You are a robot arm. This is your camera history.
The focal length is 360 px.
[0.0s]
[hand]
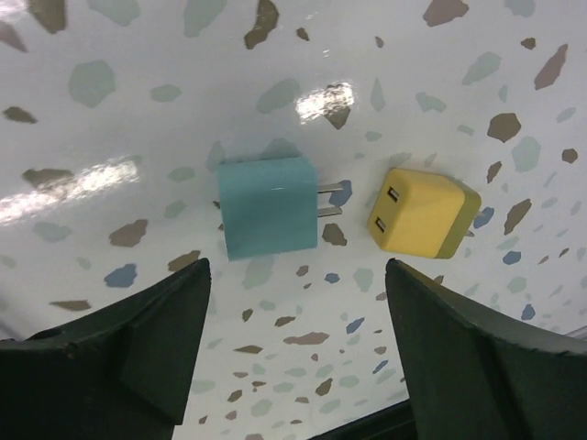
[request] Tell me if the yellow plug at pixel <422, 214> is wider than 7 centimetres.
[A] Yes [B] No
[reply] [B] No
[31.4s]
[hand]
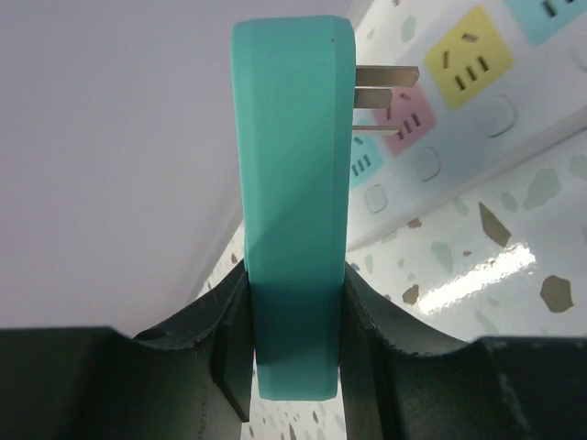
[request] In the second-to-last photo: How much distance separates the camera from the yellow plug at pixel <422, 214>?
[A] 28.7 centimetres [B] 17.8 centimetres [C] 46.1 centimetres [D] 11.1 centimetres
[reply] [B] 17.8 centimetres
